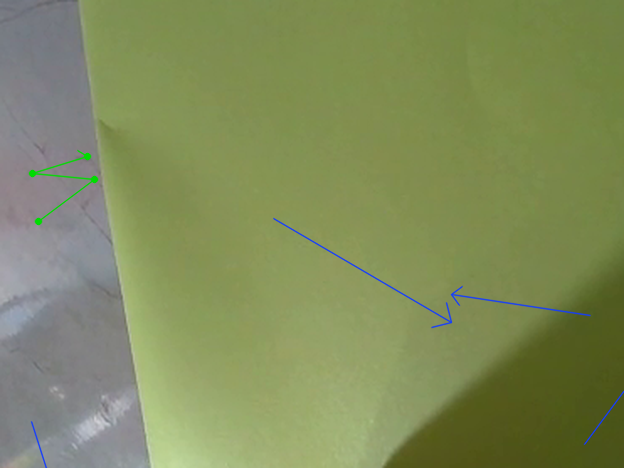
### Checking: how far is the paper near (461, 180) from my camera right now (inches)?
about 2.4 inches

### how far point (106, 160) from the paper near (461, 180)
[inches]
about 2.7 inches

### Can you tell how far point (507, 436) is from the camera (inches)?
about 2.6 inches

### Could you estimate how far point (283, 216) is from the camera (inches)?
about 3.2 inches

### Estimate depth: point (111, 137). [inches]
about 4.2 inches

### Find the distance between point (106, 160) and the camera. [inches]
about 4.4 inches

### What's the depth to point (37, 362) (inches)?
about 7.0 inches

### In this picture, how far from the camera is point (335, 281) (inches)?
about 3.1 inches

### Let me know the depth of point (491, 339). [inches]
about 2.5 inches

